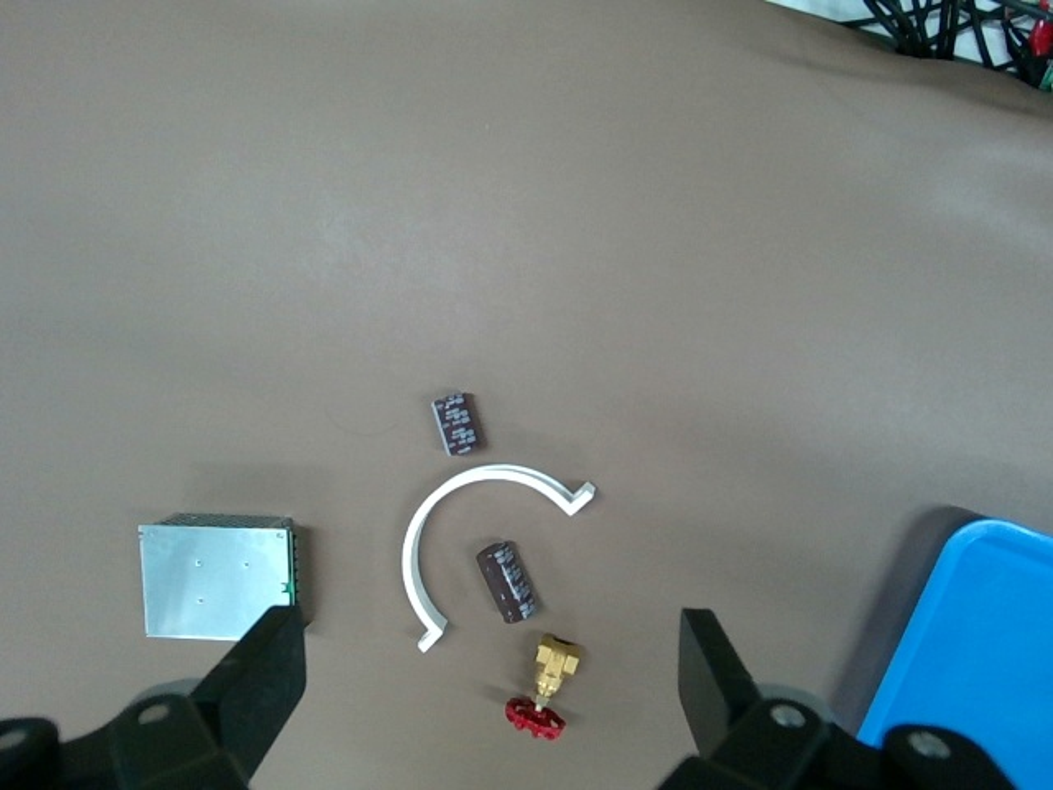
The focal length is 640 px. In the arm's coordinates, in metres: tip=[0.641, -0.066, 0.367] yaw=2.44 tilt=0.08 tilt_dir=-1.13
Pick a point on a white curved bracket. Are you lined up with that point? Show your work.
White curved bracket: at (532, 478)
Where the gripper would land: (552, 451)
Offset right in the image ≈ -0.015 m
Offset up in the image ≈ -0.019 m
Image right, in the arm's axes = (cos(yaw), sin(yaw)) = (cos(2.44), sin(2.44)) = (-0.764, 0.645)
Image up, in the arm's axes = (-sin(yaw), cos(yaw)) = (-0.645, -0.764)
Move = offset right × image right + offset up × image up = -0.015 × (-0.764, 0.645) + (-0.019) × (-0.645, -0.764) = (0.024, 0.005) m
New position = tip + move = (0.641, -0.066) + (0.024, 0.005) = (0.665, -0.061) m
Length of the move = √(0.024² + 0.005²) = 0.025 m
Lined up (within 0.02 m)? 0.025 ≥ 0.02, so no
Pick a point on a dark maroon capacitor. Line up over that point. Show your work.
Dark maroon capacitor: at (499, 560)
Where the gripper would land: (552, 451)
Offset right in the image ≈ -0.043 m
Offset up in the image ≈ -0.086 m
Image right, in the arm's axes = (cos(yaw), sin(yaw)) = (cos(2.44), sin(2.44)) = (-0.764, 0.645)
Image up, in the arm's axes = (-sin(yaw), cos(yaw)) = (-0.645, -0.764)
Move = offset right × image right + offset up × image up = -0.043 × (-0.764, 0.645) + (-0.086) × (-0.645, -0.764) = (0.088, 0.038) m
New position = tip + move = (0.641, -0.066) + (0.088, 0.038) = (0.729, -0.028) m
Length of the move = √(0.088² + 0.038²) = 0.096 m
Lined up before moving (within 0.02 m)? 0.096 ≥ 0.02, so no
